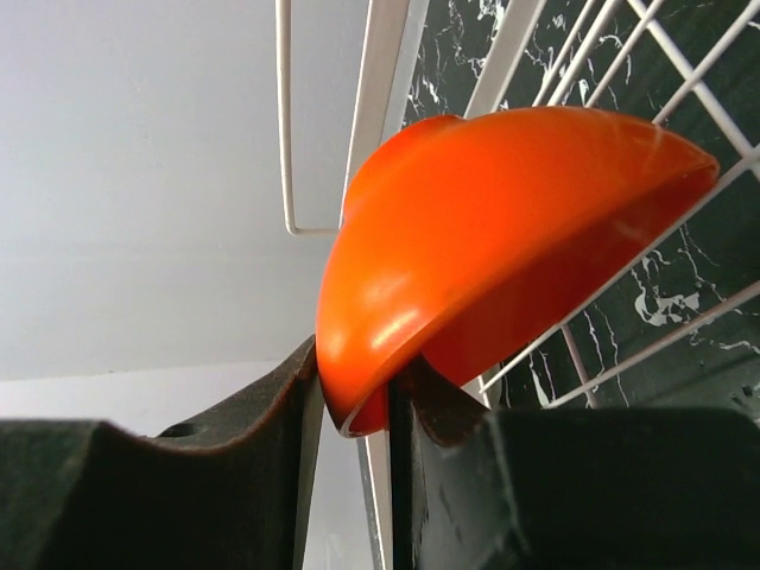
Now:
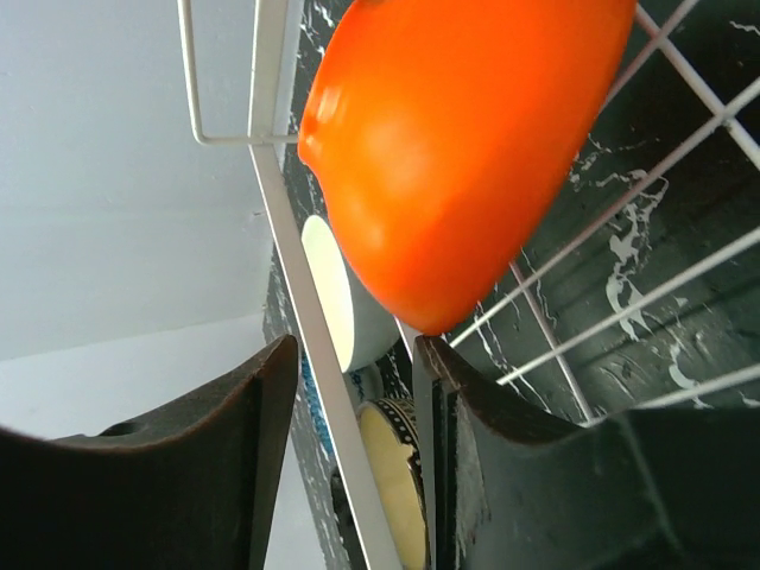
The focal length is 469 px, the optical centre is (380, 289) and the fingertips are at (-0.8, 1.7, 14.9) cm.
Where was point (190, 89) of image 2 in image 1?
[285, 190]
